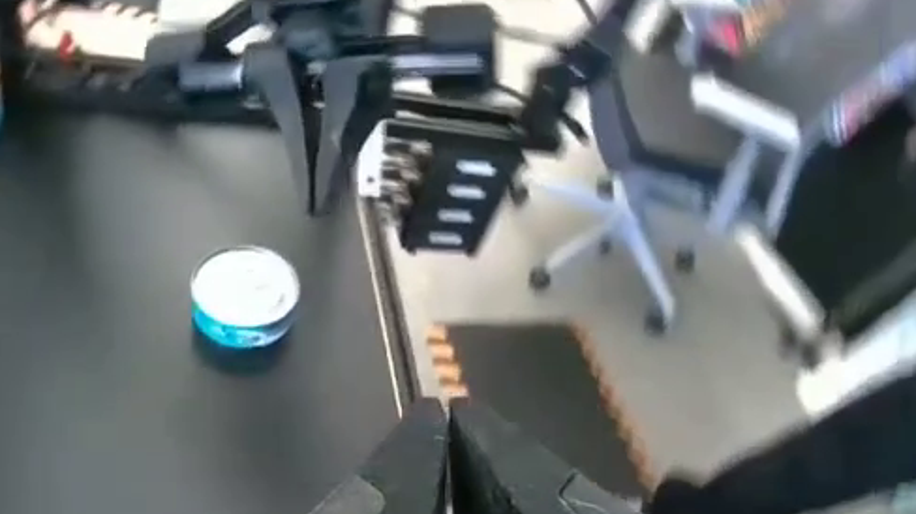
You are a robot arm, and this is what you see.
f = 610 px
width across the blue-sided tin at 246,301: 8.3cm
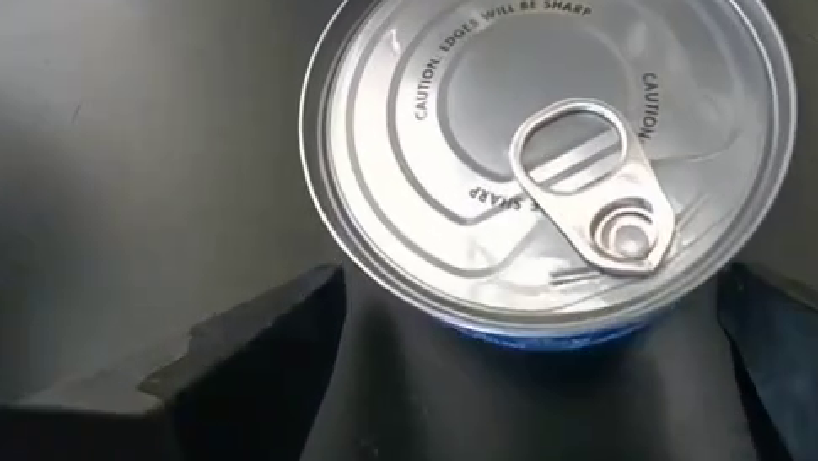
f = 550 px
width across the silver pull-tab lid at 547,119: 2.1cm
